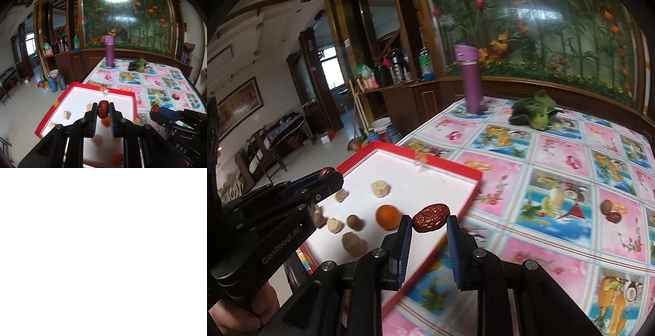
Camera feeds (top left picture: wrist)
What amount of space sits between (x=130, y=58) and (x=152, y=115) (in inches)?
49.74

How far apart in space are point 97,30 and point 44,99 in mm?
1626

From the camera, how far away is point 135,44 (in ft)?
3.73

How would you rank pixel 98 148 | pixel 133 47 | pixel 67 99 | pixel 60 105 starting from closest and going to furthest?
1. pixel 98 148
2. pixel 60 105
3. pixel 67 99
4. pixel 133 47

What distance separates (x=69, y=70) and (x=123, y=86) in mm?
1344

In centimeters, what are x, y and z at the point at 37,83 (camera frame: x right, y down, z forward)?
(-191.5, -3.7, 177.0)

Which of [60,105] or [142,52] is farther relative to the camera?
[142,52]

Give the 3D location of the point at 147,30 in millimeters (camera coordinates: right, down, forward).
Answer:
(752, -928, 943)

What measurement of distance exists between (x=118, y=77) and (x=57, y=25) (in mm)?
5773

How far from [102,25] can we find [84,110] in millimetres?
1346

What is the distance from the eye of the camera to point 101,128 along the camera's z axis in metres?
0.19

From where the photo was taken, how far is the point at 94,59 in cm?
136.2

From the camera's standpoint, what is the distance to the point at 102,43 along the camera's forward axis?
3.984ft

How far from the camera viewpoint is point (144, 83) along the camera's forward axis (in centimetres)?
36.1

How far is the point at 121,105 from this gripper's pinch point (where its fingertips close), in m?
0.14

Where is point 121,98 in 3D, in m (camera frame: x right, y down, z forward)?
(0.069, 0.050, 0.282)

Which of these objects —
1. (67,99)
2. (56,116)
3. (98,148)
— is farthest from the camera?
(67,99)

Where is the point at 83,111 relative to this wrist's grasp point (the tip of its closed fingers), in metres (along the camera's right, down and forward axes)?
(-0.060, 0.047, 0.103)

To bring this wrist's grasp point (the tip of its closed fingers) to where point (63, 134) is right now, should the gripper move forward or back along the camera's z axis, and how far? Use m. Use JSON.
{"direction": "back", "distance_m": 0.071}

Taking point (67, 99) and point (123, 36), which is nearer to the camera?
point (67, 99)

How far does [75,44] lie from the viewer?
121.5cm

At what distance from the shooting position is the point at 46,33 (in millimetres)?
1200

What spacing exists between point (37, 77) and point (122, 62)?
2.98m

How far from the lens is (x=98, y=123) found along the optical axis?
20.0cm

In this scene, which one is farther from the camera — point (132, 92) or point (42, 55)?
point (42, 55)

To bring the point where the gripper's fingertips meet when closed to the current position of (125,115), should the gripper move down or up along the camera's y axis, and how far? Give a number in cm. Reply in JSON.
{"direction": "down", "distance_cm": 5.8}

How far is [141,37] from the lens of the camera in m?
1.04
